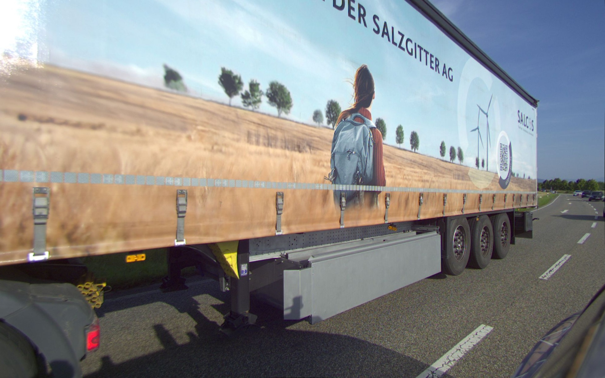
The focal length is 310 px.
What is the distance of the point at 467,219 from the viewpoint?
5260 millimetres

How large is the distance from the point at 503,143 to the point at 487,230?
6.16 ft

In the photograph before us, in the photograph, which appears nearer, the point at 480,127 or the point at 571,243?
the point at 480,127

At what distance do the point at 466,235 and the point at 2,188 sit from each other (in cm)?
589

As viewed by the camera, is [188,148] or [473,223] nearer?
[188,148]

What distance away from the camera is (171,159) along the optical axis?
2.29 m

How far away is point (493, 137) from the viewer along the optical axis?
6046 millimetres

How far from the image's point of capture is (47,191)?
70.3 inches

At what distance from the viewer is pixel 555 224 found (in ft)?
45.3

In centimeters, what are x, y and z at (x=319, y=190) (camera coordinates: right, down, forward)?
(20, 5, 304)

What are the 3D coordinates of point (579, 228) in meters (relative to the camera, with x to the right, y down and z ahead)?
(10.94, 1.63, 12.18)

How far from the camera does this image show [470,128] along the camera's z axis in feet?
17.3

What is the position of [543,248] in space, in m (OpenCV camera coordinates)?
(6.31, 1.56, 8.06)

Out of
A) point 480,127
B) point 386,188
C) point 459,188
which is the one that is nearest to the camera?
point 386,188

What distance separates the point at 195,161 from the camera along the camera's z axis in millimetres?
2310

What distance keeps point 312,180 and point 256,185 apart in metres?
0.53

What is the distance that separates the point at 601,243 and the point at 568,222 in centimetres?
696

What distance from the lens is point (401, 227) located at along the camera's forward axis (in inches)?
190

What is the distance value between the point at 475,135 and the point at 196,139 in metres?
4.92

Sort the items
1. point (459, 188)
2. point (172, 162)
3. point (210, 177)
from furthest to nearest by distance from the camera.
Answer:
point (459, 188), point (172, 162), point (210, 177)

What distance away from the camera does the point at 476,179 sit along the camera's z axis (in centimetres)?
548

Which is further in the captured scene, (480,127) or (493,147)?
(493,147)

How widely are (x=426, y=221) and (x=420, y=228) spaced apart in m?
0.20
